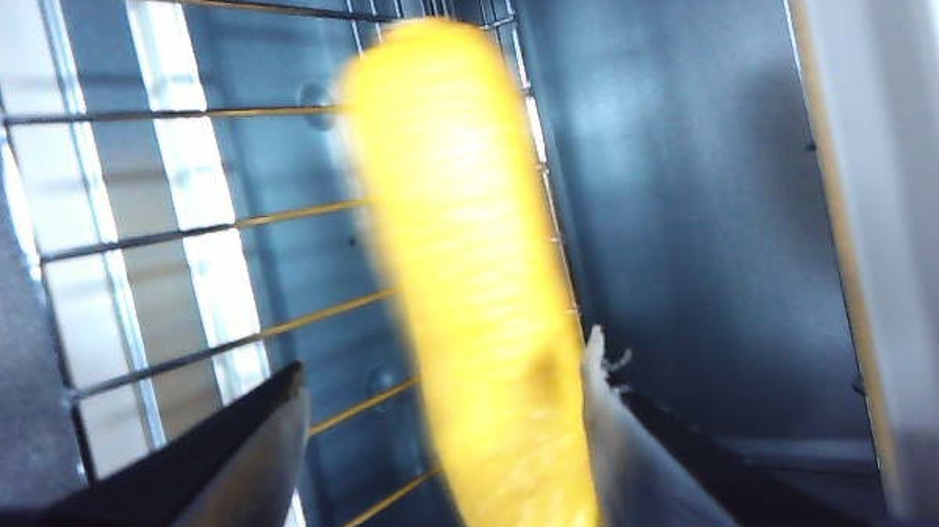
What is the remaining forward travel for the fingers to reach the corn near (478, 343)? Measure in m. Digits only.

0.022

